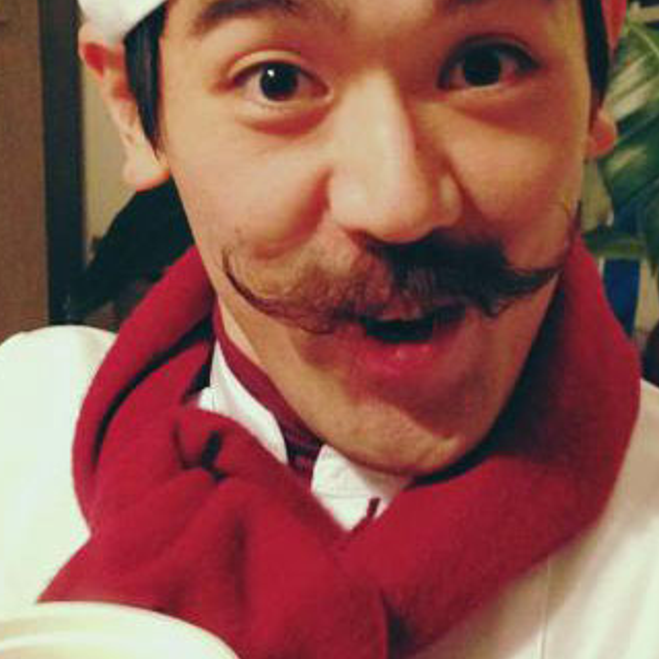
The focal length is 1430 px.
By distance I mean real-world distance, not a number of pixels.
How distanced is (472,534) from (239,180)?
25 centimetres

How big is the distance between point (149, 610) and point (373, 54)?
0.33 metres

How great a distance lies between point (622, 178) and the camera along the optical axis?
1690 mm

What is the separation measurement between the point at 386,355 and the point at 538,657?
0.71ft

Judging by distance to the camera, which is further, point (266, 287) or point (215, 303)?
point (215, 303)

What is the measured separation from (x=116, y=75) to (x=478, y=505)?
373 millimetres

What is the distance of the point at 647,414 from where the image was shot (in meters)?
1.00

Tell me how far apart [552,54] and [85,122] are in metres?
2.59

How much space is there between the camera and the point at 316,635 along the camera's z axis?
2.61ft

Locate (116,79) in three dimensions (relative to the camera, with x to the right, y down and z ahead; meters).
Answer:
(-0.14, -0.17, 0.96)

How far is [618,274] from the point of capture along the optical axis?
2510 millimetres

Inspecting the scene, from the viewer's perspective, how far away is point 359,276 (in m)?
0.79

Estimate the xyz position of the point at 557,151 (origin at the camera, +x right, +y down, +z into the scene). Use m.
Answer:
(0.13, -0.10, 0.82)

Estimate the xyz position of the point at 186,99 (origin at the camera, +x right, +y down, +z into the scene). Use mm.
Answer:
(-83, -133, 838)

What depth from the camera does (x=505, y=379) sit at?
0.89 m

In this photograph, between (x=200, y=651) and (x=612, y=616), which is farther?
(x=612, y=616)

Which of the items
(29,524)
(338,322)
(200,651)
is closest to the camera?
(200,651)

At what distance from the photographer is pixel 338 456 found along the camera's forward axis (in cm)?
92

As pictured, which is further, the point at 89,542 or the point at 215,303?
the point at 215,303

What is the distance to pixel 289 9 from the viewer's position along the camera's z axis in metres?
0.77

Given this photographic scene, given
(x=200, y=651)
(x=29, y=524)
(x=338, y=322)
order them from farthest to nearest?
(x=29, y=524)
(x=338, y=322)
(x=200, y=651)

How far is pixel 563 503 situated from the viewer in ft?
2.84

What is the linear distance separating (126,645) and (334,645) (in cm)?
14
